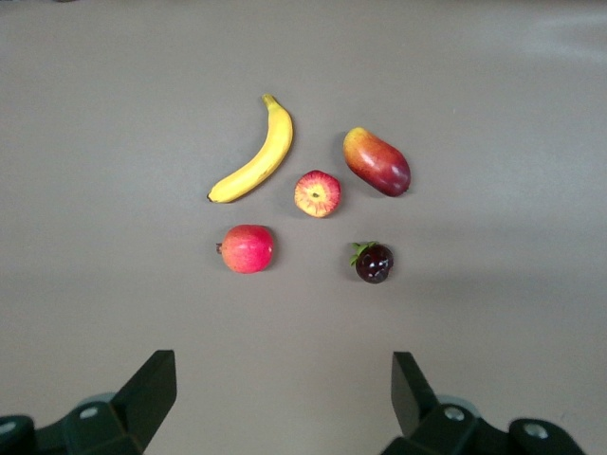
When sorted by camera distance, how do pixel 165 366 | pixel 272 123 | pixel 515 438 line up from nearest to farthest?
pixel 515 438, pixel 165 366, pixel 272 123

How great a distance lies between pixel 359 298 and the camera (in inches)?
23.88

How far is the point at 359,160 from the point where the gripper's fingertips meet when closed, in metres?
0.42

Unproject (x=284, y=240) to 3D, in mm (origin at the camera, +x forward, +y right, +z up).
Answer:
(607, -37, -14)

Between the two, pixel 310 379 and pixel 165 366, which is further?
pixel 310 379

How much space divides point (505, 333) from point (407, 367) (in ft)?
1.82

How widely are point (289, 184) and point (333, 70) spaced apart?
0.19m

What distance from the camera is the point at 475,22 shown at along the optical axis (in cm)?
55.7

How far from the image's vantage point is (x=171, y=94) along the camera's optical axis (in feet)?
1.96

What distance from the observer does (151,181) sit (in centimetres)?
61.4

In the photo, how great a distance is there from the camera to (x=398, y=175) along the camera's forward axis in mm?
533

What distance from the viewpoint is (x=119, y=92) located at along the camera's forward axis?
604mm

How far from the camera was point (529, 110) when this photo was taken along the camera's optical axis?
562 mm

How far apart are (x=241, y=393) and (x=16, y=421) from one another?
0.59 meters

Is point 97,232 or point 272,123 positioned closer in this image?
point 272,123

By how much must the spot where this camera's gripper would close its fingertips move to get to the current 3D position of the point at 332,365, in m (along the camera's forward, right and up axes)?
(0.456, 0.054, -0.164)

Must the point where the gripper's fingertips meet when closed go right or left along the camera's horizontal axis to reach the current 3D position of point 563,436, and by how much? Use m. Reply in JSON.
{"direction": "right", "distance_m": 0.077}

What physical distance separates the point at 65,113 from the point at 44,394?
0.50m

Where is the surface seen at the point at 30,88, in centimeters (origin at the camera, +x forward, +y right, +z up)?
(61.4, -46.4, 24.1)

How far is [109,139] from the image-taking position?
2.008 feet

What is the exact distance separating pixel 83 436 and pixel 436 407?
0.10m

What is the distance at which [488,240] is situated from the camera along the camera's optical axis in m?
0.58

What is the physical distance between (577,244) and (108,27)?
831 millimetres

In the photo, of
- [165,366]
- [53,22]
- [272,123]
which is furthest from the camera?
[53,22]

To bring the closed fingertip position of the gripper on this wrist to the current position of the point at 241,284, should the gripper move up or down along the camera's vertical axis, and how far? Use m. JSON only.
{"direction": "down", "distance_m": 0.027}

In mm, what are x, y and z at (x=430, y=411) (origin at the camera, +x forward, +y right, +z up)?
(112, 38, -55)

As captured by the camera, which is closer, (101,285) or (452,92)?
(452,92)
